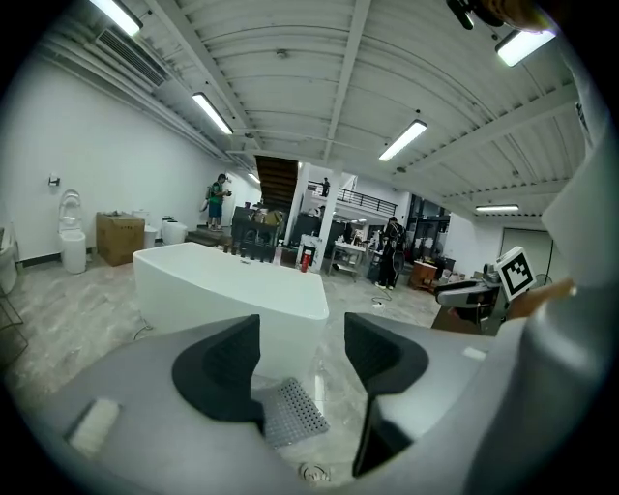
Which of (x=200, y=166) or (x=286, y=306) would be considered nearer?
(x=286, y=306)

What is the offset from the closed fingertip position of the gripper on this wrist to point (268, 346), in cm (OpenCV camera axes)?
(-21.9, 52.2, 60.1)

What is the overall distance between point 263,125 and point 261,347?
3569 millimetres

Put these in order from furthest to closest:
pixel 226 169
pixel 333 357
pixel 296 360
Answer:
pixel 226 169, pixel 333 357, pixel 296 360

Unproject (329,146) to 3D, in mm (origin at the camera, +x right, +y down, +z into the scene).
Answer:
(486, -2041, 2664)

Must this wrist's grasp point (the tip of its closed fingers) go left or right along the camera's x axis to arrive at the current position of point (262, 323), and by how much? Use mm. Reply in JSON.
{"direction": "left", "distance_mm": 233}

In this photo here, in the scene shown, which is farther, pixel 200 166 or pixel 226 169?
pixel 226 169

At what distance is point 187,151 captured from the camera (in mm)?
2540

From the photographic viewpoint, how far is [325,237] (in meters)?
3.541

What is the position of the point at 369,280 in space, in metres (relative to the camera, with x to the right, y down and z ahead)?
(1.673, 0.944, 3.567)

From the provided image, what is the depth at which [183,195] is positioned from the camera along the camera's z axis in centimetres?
289.4

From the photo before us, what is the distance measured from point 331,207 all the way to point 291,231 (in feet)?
3.975

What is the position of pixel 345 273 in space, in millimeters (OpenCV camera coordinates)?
(1084, 771, 3841)

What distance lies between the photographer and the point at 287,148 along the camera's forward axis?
3.281 meters

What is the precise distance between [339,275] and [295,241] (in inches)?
57.17

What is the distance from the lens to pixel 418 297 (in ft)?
9.572

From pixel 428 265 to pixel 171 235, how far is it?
21.213 ft

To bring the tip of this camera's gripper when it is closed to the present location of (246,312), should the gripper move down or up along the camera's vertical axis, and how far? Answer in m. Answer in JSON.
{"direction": "down", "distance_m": 0.300}

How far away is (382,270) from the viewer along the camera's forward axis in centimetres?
315.4

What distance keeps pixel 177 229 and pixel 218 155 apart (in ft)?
8.518

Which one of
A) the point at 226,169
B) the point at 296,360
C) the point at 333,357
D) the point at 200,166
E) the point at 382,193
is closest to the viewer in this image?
the point at 296,360

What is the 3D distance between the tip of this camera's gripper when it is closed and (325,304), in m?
0.806

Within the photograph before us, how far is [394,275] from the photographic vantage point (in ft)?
10.276

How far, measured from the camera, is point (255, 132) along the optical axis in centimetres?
266.2

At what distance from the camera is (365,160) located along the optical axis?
10.281 ft

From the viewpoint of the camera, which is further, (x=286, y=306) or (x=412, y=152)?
(x=412, y=152)

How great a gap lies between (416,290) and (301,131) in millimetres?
4927
